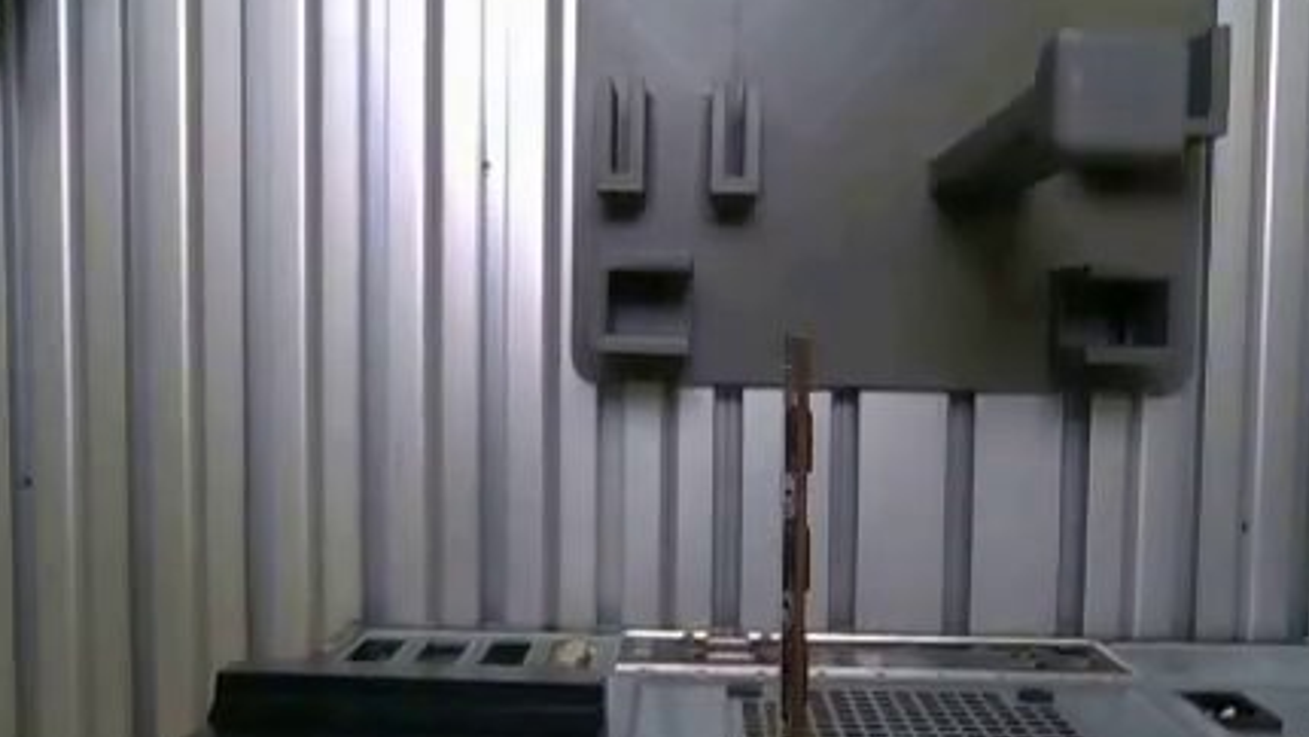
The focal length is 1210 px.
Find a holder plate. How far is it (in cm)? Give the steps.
Position in the image: (893, 53)
Edges: (577, 43), (1229, 53)
Size in the image = √((1229 - 577)² + (53 - 43)²) = 652 px
Physical size ≈ 20.1 cm
Depth = focal length · physical size / size in the image = 1210 · 20.1 / 652 = 37.3 cm
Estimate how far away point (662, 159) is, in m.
0.392
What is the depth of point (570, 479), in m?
0.405
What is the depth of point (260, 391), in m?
0.402
